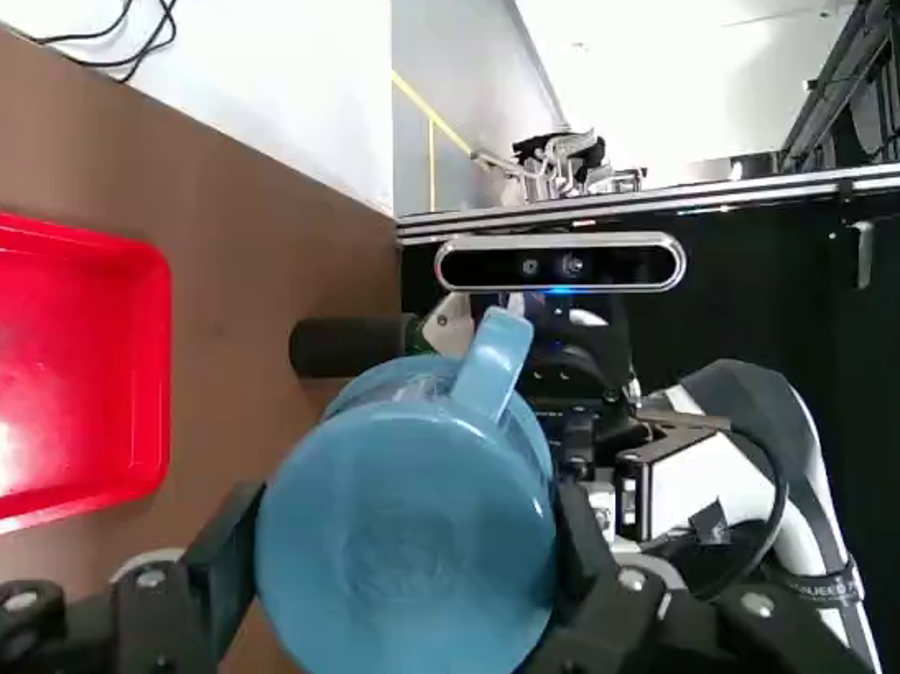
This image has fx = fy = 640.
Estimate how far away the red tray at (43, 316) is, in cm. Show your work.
Actual size ≈ 26.0 cm
Edge pixels: (43, 222), (43, 520)
Size in pixels = 520 − 222 = 298 px
Depth = focal length × actual size / size in pixels = 640 × 26.0 / 298 = 55.8 cm
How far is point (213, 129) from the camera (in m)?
0.830
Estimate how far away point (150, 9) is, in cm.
73.9
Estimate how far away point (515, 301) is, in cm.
28.2
